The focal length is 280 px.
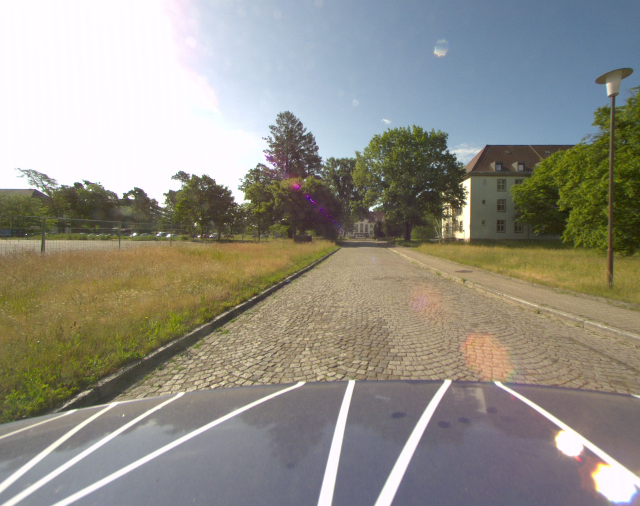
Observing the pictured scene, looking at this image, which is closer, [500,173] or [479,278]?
[479,278]

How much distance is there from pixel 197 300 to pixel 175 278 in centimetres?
182

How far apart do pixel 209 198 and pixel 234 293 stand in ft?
149

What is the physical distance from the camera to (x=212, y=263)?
37.5 feet

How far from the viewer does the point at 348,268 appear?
1496 centimetres

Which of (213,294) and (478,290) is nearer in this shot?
(213,294)

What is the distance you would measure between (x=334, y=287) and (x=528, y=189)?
3881 cm

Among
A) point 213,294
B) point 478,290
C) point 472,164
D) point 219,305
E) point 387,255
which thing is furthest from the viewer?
point 472,164

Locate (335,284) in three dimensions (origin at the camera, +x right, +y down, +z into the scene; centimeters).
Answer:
(60, 107, 994)

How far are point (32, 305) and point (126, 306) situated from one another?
5.08 ft

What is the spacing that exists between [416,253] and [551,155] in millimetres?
33769

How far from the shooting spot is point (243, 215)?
4813cm

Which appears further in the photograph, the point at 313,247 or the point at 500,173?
the point at 500,173

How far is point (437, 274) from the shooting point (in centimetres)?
1245

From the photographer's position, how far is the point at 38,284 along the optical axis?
279 inches

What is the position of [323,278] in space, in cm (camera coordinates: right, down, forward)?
(21, 100, 1155)

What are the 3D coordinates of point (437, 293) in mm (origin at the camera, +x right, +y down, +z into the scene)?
(3470, 1169, 8028)

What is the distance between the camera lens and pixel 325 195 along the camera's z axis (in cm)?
4560

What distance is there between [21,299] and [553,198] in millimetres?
44919

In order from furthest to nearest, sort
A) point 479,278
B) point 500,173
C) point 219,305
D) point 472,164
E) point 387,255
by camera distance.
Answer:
point 472,164, point 500,173, point 387,255, point 479,278, point 219,305

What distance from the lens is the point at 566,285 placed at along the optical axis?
7.50 metres

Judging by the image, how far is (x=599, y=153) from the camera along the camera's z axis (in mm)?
14248

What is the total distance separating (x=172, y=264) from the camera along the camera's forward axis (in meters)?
10.6
